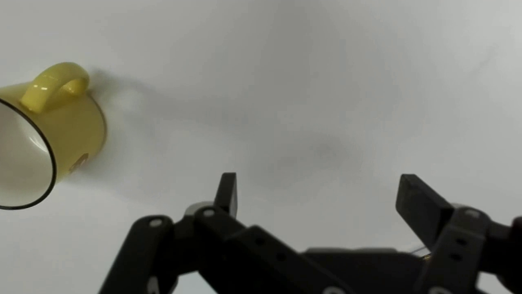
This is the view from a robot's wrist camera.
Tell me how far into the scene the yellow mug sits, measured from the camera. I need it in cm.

22.8

